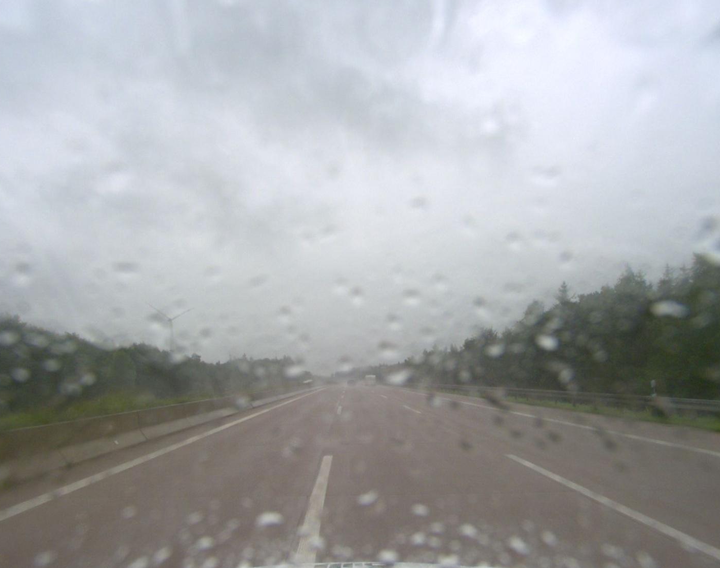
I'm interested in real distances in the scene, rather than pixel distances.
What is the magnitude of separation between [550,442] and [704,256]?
3225 cm

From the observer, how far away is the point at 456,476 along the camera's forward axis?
7.18m

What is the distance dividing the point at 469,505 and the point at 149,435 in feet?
30.0

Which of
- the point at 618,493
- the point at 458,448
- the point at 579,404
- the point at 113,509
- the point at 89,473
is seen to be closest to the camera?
the point at 113,509

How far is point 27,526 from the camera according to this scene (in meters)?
4.77

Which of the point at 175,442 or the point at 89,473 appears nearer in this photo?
the point at 89,473

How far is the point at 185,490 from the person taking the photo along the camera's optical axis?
254 inches

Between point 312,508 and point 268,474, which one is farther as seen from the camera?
point 268,474

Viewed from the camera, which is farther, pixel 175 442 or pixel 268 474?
pixel 175 442

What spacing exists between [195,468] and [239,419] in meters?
10.3

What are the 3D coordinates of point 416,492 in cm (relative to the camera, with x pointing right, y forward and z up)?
(73, 618, -269)

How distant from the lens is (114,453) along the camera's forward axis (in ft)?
32.4

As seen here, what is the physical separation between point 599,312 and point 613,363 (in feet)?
20.8

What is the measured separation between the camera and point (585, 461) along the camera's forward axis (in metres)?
8.46

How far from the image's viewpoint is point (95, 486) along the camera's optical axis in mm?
6804

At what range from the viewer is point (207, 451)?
9988 mm

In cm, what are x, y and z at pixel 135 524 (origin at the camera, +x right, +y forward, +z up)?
(-246, 498, -257)

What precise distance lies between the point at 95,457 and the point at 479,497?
295 inches

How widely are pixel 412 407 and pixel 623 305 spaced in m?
35.5

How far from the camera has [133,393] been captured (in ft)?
45.7

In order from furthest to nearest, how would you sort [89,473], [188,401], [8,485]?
[188,401] → [89,473] → [8,485]

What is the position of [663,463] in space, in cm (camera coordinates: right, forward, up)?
(497, 793, -292)

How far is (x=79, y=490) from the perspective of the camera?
6.40m
